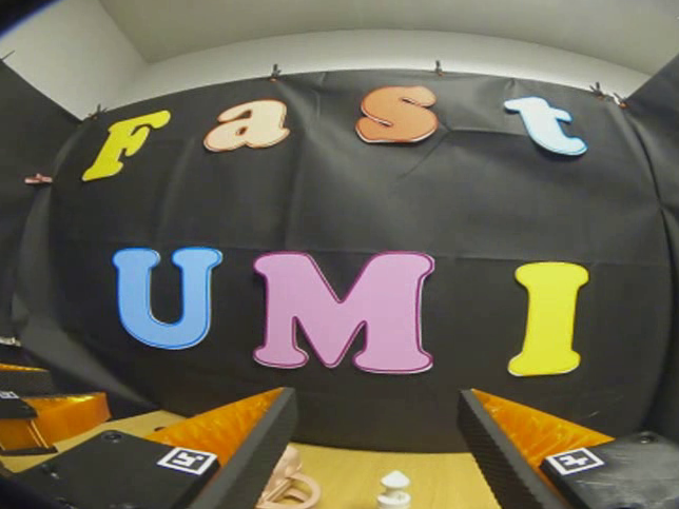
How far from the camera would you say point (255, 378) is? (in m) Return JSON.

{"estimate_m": 0.656}

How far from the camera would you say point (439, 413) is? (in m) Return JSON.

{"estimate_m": 0.567}

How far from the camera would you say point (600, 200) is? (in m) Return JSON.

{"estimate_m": 0.558}

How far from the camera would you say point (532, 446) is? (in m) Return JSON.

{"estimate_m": 0.068}

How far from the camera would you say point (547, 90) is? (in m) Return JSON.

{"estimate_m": 0.626}

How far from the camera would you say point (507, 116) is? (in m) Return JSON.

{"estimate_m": 0.635}

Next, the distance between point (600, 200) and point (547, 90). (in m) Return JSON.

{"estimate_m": 0.403}

